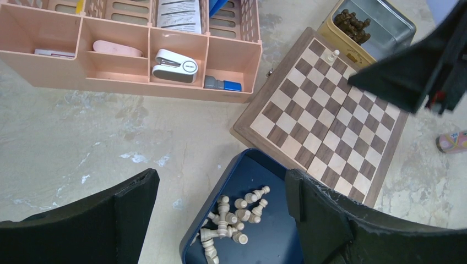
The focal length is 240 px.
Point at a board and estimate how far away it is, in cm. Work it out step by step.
Position in the image: (326, 128)
Edge pixels: (268, 79), (389, 163)
Size in the image = sqrt((389 - 268)^2 + (163 - 79)^2) = 147 px
True size: about 28.6 cm
Depth = focal length * true size / size in the image = 240 * 28.6 / 147 = 46.7 cm
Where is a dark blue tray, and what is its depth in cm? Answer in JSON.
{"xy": [253, 171], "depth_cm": 39.4}
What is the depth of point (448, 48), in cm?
19.0
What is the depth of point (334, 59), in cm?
48.1
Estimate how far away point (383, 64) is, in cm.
24.1
